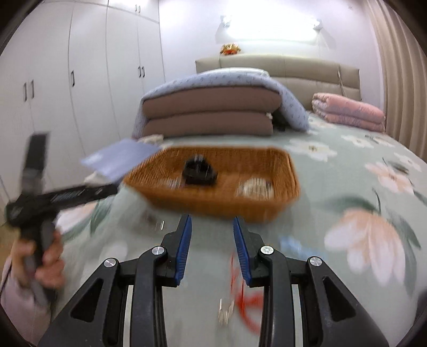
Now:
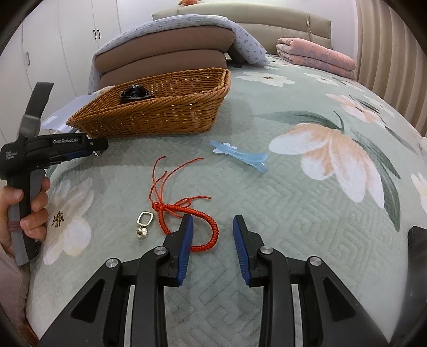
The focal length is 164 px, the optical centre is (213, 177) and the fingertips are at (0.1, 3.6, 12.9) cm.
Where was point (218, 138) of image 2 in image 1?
[282, 230]
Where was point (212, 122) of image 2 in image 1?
[277, 217]
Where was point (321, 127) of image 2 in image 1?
[363, 213]
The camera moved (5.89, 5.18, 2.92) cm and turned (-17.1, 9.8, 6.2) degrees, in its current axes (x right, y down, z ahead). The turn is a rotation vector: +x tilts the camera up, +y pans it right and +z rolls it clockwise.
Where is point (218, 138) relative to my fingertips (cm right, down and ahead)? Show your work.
In image 1: (282, 230)
Lens distortion: too large to triangulate
Estimated depth ≈ 20.6 cm
Right of the camera = (x − centre x) × depth / focal length = (218 − 213) × 20.6 / 164 = 0.6 cm
Down from the camera = (y − centre y) × depth / focal length = (138 − 177) × 20.6 / 164 = -4.9 cm
From the fingertips = (right, down, depth) − fingertips = (0.6, -4.9, 20.6) − (0.1, 3.6, 12.9) = (0.5, -8.5, 7.7) cm
Between the fingers? no
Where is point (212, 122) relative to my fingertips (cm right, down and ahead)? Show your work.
In image 1: (277, 217)
Lens distortion: too large to triangulate
Estimated depth ≈ 21.6 cm
Right of the camera ≈ -0.1 cm
Down from the camera ≈ -7.5 cm
From the fingertips = (right, down, depth) − fingertips = (-0.1, -7.5, 21.6) − (0.1, 3.6, 12.9) = (-0.2, -11.1, 8.7) cm
Between the fingers? no
